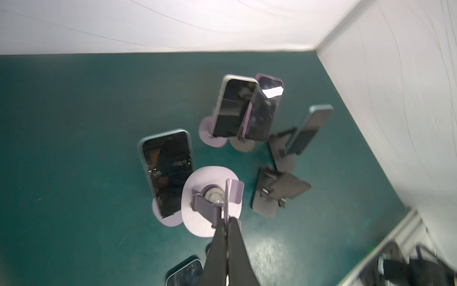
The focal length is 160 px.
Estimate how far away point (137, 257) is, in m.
0.304
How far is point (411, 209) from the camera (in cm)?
59.8
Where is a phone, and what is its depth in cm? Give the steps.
Position in the image: (164, 149)
Opposite edges: (147, 179), (192, 167)
Span in pixels = sqrt((192 - 147)^2 + (179 - 167)^2) = 47 px
Actual span: about 7.1 cm
Distance = focal length * actual span / span in pixels = 160 * 7.1 / 47 = 24.2 cm
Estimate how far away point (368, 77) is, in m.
0.646
